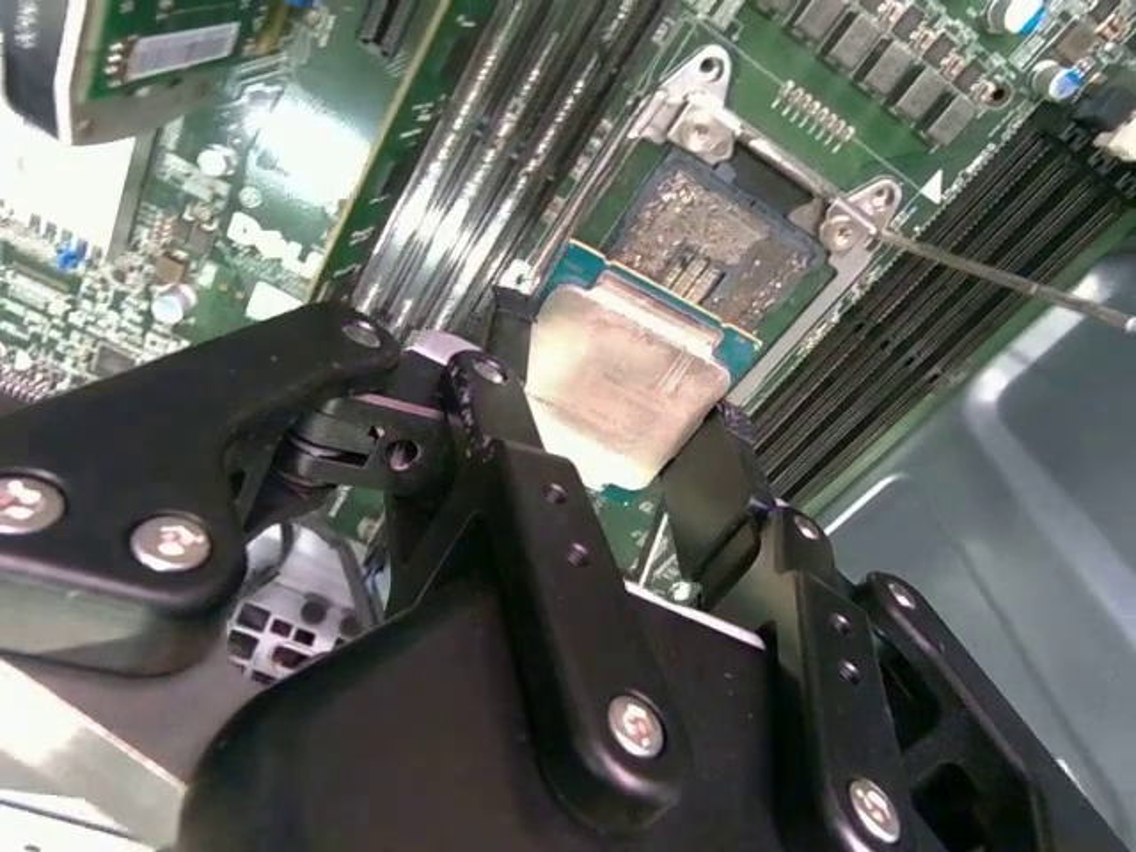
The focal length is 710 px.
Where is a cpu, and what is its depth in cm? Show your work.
Pixel: (622, 375)
Opposite edges: (531, 334), (697, 425)
Size in pixels = sqrt((697 - 531)**2 + (425 - 334)**2) = 189 px
Physical size ~ 4.1 cm
Depth = focal length * physical size / size in pixels = 710 * 4.1 / 189 = 15.4 cm
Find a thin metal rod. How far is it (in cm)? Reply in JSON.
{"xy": [1021, 283], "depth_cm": 14.0}
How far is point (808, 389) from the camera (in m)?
0.212
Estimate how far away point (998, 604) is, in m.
0.173
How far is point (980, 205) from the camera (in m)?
0.179
